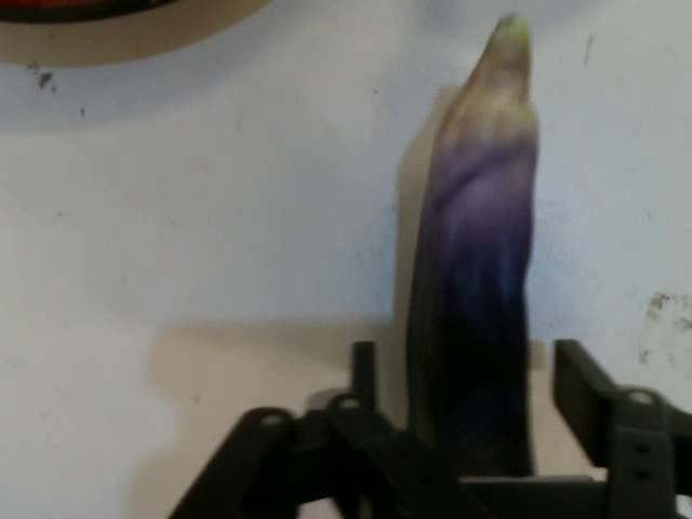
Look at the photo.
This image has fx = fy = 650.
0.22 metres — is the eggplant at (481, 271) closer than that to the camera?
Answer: Yes.
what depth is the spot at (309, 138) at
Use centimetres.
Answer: 22.2 centimetres.
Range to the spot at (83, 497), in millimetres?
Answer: 218 millimetres.
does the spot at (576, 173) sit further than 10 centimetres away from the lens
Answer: Yes.
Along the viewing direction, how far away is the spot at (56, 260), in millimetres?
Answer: 223 millimetres.
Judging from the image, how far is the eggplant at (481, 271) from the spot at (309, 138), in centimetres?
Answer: 8.1 centimetres.
